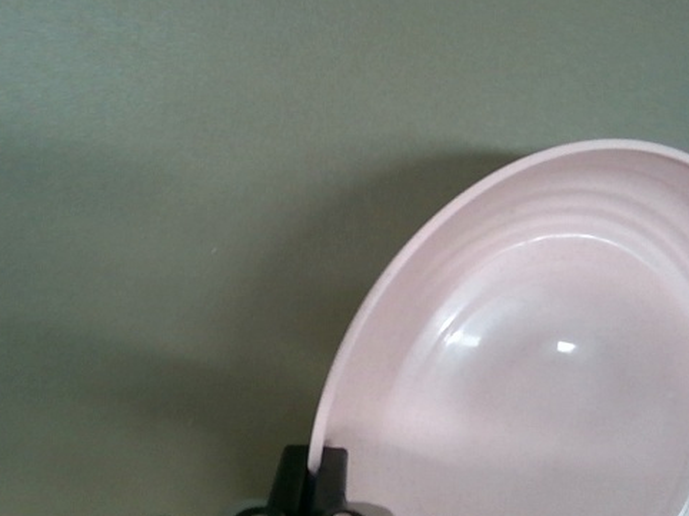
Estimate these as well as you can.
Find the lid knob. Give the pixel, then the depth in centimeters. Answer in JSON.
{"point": null, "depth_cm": null}
How far is the pink plate located at 572,383 from where the picture was taken? Measure in centimeters. Answer in JSON.
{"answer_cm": 19.9}
